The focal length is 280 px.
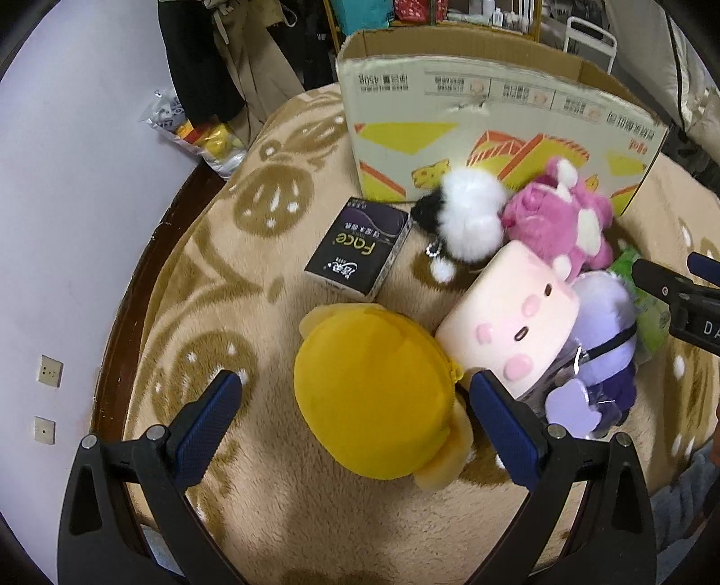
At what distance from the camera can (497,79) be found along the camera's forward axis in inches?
3.90

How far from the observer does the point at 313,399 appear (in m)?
0.13

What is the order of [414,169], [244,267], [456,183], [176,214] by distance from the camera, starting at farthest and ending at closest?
1. [176,214]
2. [244,267]
3. [414,169]
4. [456,183]

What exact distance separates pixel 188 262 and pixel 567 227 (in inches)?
11.95

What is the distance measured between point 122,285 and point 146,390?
0.80 metres

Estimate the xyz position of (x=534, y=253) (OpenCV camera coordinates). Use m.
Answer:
(0.098, -0.022, 0.129)

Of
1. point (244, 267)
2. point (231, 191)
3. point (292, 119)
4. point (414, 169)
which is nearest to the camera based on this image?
point (414, 169)

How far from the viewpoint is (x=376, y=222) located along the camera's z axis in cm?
17.2

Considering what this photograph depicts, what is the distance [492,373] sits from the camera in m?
0.10

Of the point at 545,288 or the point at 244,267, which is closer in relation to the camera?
the point at 545,288

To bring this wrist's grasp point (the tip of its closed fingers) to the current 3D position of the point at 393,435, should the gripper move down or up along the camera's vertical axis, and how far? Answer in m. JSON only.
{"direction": "down", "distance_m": 0.026}

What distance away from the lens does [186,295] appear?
0.728ft

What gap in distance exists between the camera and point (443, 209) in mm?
150

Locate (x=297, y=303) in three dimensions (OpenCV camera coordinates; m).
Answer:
(-0.041, 0.007, 0.193)

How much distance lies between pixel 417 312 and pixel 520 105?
142 mm

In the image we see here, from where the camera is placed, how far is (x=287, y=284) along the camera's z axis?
20.4 centimetres

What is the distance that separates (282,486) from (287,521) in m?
0.03

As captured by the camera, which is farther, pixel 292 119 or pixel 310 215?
pixel 292 119

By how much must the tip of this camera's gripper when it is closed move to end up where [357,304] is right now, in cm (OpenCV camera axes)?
(0.1, -2.9, 1.6)

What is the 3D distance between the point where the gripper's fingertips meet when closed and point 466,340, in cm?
5.3

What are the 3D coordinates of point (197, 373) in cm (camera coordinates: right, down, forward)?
(-12.4, 6.3, 18.6)

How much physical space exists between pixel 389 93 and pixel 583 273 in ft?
0.52

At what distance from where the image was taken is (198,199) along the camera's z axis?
95.5cm

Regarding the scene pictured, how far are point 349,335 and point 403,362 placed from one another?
0.03 m

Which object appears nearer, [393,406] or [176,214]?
[393,406]

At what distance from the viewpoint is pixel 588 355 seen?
109mm

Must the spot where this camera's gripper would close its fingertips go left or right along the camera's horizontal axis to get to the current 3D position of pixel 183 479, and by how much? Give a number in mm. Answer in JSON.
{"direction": "left", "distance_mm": 48}
